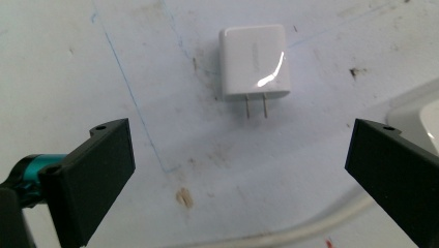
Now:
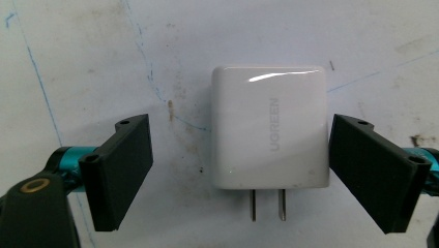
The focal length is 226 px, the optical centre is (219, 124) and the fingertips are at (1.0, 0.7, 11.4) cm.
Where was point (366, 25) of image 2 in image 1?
[316, 1]
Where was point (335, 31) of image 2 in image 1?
[296, 7]
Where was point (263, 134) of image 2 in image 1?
[249, 63]
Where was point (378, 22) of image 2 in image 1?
out of view
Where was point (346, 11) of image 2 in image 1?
out of view
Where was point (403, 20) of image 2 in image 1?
out of view
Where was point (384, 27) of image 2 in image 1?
[328, 1]
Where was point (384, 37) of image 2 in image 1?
[329, 8]
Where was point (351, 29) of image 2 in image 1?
[306, 4]
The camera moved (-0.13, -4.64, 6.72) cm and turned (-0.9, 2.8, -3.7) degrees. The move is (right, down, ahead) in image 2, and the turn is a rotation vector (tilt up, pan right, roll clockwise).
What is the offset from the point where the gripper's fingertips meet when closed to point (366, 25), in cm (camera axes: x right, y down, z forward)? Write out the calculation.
Match in image 1: (316, 1)
Lens distortion: small
Without the rotation = (316, 1) rotated by (0.9, -2.8, 3.7) degrees = (312, 5)
Shift in x = 312 - 366 = -54 px
Pixels from centre = 312 - 219 = 93 px
Depth = (focal length * move right - pixels from centre * move ahead) / shift = (226 * (-0.13) - 93 * 6.72) / (-54) = (-29.38 - 624.96) / (-54) = -654.34 / (-54) = 12.1 cm
Right of the camera = (x - centre x) * depth / focal length = (366 - 219) * 12.1 / 226 = 7.9 cm
Down from the camera = (y - centre y) * depth / focal length = (25 - 124) * 12.1 / 226 = -5.3 cm
Offset = (right, down, depth) - fingertips = (7.9, -5.3, 12.1) - (1.0, 0.7, 11.4) = (6.9, -6.0, 0.7) cm
Between the fingers? no
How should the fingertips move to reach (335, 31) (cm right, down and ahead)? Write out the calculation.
Match in image 1: (296, 7)
Lens distortion: small
Without the rotation = (296, 7) rotated by (0.9, -2.8, 3.7) degrees = (292, 9)
Shift in x = 292 - 335 = -43 px
Pixels from centre = 292 - 219 = 73 px
Depth = (focal length * move right - pixels from centre * move ahead) / shift = (226 * (-0.13) - 73 * 6.72) / (-43) = (-29.38 - 490.56) / (-43) = -519.94 / (-43) = 12.1 cm
Right of the camera = (x - centre x) * depth / focal length = (335 - 219) * 12.1 / 226 = 6.2 cm
Down from the camera = (y - centre y) * depth / focal length = (31 - 124) * 12.1 / 226 = -5.0 cm
Offset = (right, down, depth) - fingertips = (6.2, -5.0, 12.1) - (1.0, 0.7, 11.4) = (5.2, -5.7, 0.7) cm
Between the fingers? no
